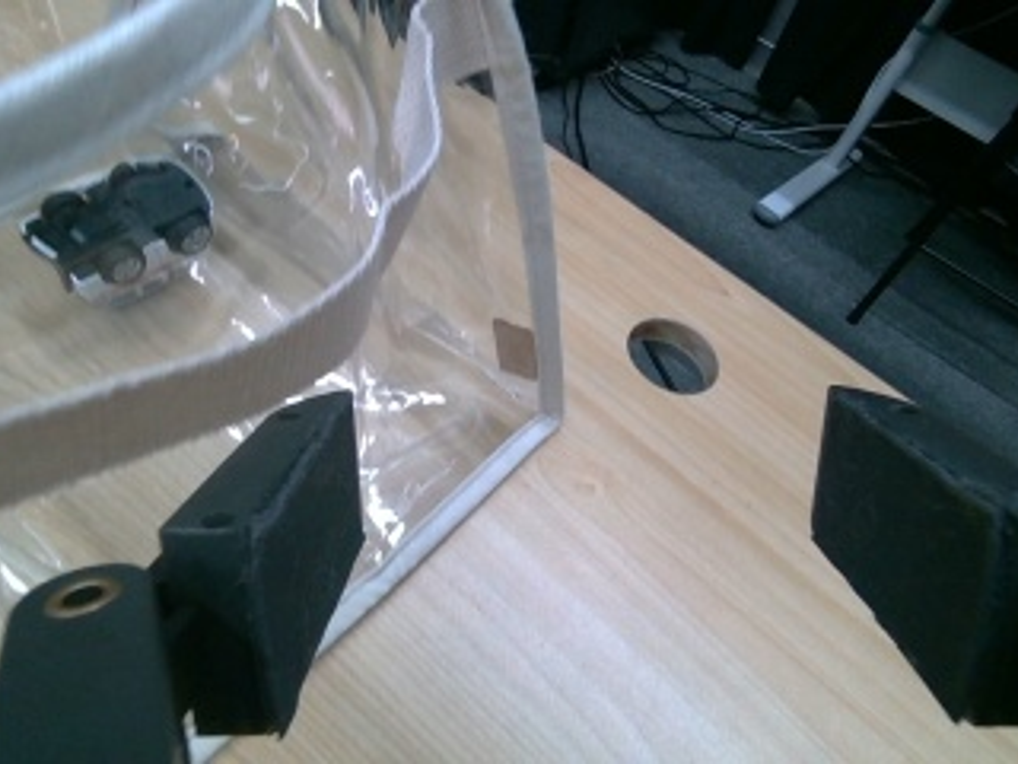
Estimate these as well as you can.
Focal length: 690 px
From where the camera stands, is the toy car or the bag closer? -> the toy car
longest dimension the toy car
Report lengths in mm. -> 64 mm
